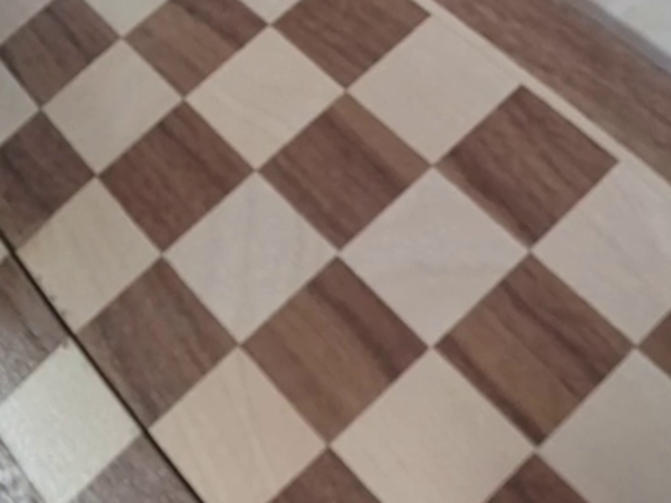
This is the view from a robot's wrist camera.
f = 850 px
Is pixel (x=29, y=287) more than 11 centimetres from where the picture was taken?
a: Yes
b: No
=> a: Yes
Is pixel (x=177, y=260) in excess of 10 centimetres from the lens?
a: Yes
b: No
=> a: Yes
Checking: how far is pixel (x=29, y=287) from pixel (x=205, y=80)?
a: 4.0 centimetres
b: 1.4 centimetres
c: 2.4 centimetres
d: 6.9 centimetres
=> d: 6.9 centimetres
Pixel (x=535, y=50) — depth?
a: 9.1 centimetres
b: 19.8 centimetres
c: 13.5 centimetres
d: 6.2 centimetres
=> b: 19.8 centimetres
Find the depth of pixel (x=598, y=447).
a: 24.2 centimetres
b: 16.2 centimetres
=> b: 16.2 centimetres
